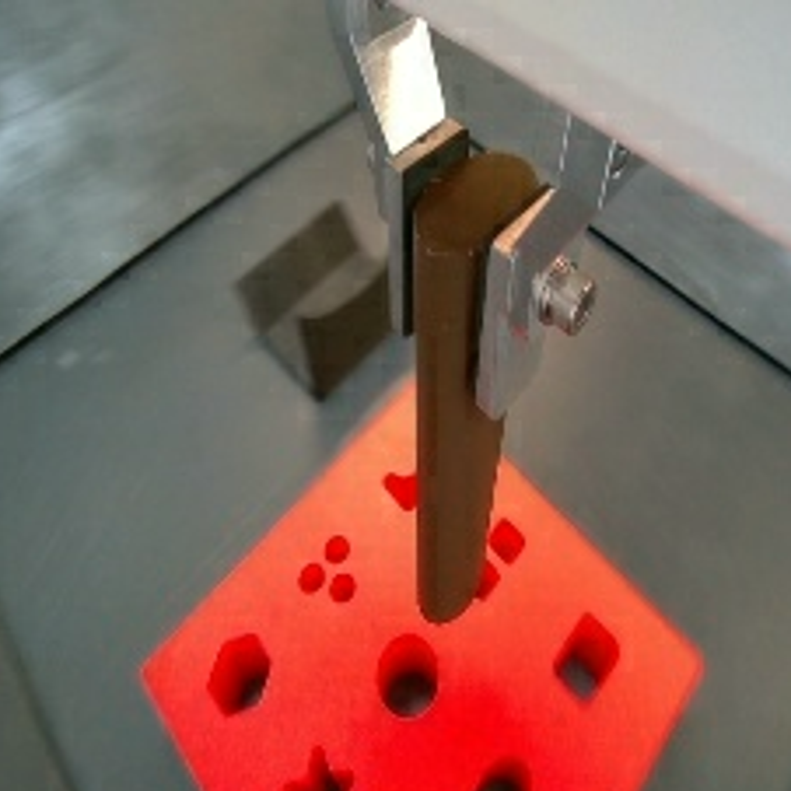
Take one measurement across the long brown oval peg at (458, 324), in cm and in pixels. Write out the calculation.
Real span ~ 14.2 cm
Edges: (420, 601), (483, 154)
Span in pixels = sqrt((483 - 420)**2 + (601 - 154)**2) = 451 px
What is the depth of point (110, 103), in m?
0.504
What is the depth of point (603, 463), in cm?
42.5
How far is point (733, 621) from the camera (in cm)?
36.9
